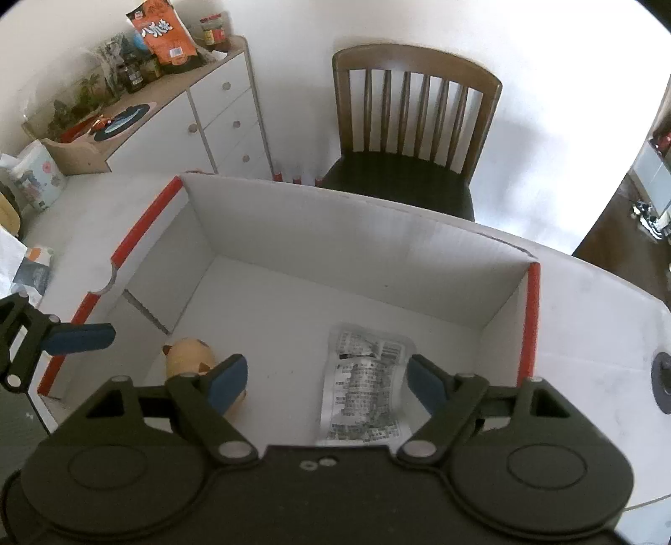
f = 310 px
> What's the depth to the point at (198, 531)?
3.4 cm
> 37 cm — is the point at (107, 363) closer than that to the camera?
yes
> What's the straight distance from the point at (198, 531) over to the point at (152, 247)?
23.0 cm
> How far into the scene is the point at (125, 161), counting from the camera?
48.6 cm
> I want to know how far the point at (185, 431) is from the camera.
6.6 cm
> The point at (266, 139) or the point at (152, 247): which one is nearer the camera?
the point at (152, 247)
